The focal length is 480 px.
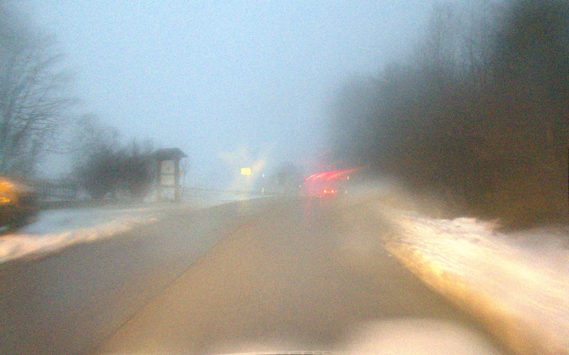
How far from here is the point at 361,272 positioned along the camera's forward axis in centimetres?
768

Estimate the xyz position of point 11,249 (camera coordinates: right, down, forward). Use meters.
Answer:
(-5.38, 1.39, 9.25)

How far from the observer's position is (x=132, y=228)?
1366cm

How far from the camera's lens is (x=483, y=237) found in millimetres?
10662

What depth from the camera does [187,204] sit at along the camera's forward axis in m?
25.0

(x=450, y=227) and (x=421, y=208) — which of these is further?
(x=421, y=208)

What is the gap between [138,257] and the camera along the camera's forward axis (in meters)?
8.88

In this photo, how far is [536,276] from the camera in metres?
6.68

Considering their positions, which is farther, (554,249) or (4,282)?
(554,249)

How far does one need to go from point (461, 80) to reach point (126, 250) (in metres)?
12.8

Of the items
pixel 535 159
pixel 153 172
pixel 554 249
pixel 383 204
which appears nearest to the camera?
pixel 554 249

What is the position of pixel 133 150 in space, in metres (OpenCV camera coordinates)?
(-8.29, -1.25, 25.54)

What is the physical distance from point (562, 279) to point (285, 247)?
216 inches

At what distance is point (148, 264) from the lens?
8.16 metres

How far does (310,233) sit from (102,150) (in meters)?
15.8

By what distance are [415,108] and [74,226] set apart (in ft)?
43.4

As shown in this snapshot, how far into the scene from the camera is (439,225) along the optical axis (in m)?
13.3

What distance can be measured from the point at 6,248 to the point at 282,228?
282 inches

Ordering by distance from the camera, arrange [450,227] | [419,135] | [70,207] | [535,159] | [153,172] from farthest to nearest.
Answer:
1. [153,172]
2. [70,207]
3. [419,135]
4. [450,227]
5. [535,159]

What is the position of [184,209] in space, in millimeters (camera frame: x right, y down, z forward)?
(-4974, 1565, 22821)

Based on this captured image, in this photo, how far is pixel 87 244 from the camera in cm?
1044

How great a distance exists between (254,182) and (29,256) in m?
36.2
